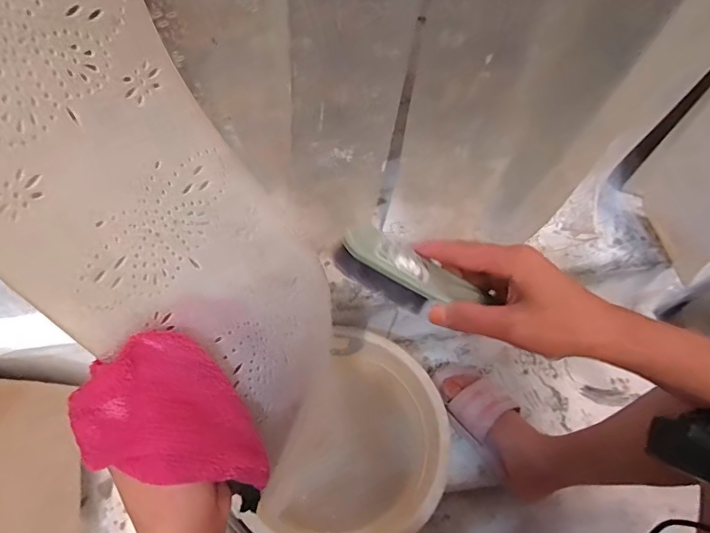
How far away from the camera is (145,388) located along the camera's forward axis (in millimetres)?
210

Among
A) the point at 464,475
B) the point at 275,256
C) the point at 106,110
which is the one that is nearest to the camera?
the point at 106,110

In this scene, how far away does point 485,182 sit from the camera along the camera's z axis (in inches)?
25.77

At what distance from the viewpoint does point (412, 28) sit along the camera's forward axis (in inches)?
17.56

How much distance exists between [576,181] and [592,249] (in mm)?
204

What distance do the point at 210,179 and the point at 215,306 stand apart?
7.3cm

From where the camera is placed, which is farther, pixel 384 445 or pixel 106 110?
pixel 384 445

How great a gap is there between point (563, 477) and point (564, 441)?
0.05 m

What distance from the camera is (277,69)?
47.8 centimetres

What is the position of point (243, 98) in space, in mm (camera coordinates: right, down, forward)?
(-121, -176, 498)

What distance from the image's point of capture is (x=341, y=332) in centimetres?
71.4

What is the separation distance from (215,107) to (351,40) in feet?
0.50

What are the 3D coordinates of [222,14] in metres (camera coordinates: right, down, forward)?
(-0.116, -0.213, 0.404)

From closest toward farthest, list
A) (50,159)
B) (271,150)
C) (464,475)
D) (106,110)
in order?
(50,159) → (106,110) → (271,150) → (464,475)

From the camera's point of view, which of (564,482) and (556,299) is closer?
(556,299)

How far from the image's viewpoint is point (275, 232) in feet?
0.97

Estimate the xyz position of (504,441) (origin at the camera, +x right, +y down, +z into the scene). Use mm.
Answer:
(228, 272, 708)

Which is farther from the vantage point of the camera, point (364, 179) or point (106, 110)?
point (364, 179)

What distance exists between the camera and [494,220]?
71.8cm

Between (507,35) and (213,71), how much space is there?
0.29m

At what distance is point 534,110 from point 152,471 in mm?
566

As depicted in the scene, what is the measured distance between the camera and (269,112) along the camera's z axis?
1.724 ft

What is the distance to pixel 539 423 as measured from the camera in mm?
770
